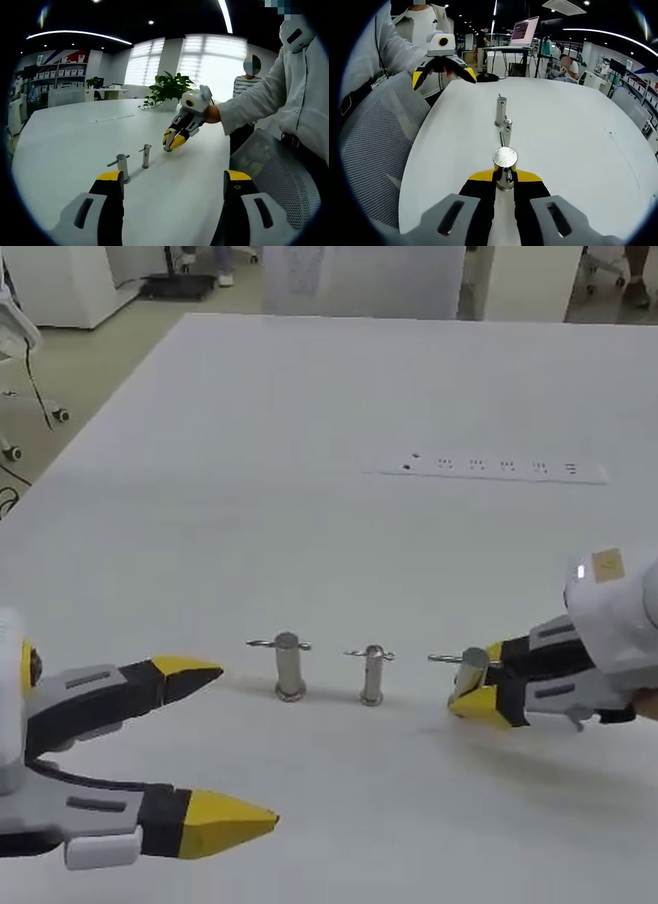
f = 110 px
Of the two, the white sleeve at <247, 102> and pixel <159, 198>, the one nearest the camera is pixel <159, 198>.
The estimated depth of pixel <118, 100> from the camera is 110cm.
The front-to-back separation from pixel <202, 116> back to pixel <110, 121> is 19cm.
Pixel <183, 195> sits 19cm from the camera.
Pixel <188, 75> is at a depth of 255cm.
